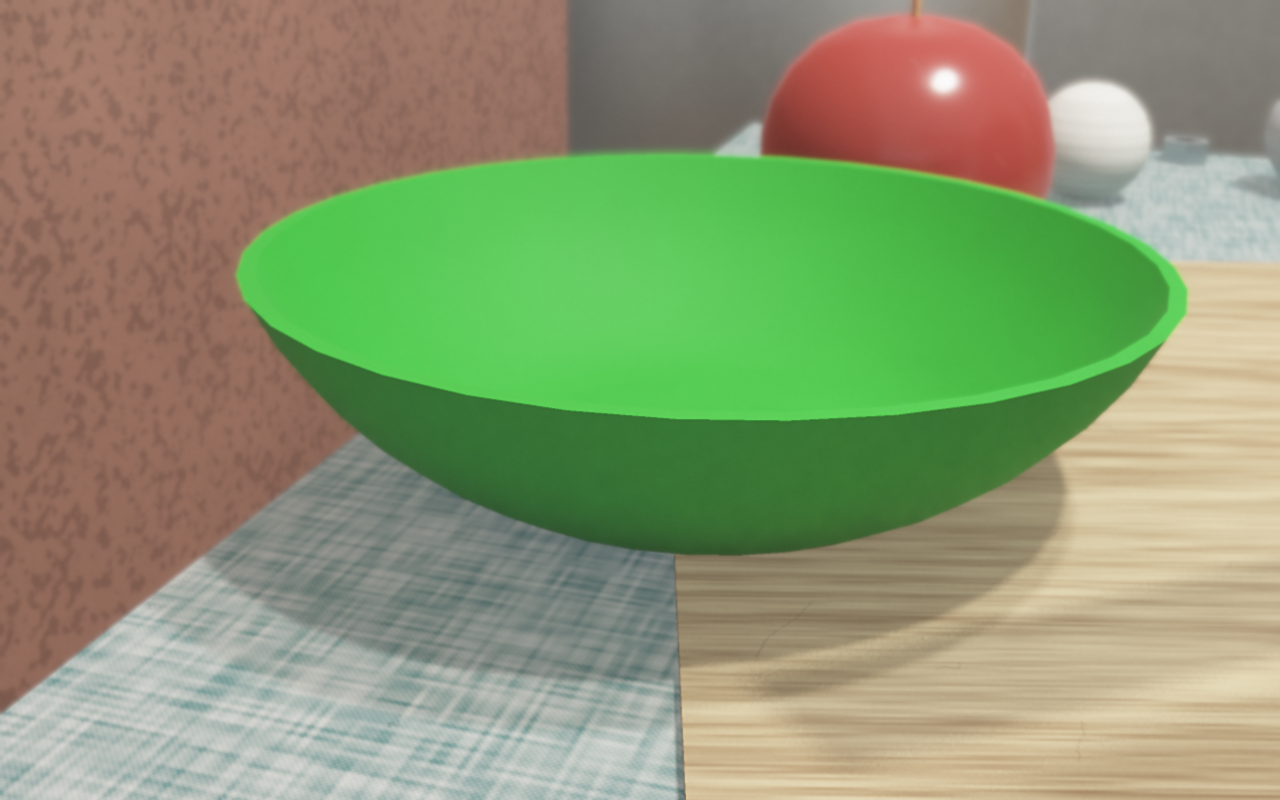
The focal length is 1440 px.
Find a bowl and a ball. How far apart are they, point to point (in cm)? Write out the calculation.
Bowl: pixel (710, 333), depth ≈ 32.6 cm
Ball: pixel (1097, 141), depth ≈ 47.6 cm
Offset across the image ≈ 15.2 cm
Depth offset = 47.6 - 32.6 = 15.0 cm
Straight-line distance = sqrt(offset across the image^2 + depth offset^2) = sqrt(15.2^2 + 15.0^2) = 21.4 cm
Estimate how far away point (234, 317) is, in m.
0.415
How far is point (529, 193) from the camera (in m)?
0.331
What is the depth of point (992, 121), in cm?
34.8
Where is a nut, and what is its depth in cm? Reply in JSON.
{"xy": [1185, 150], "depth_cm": 55.5}
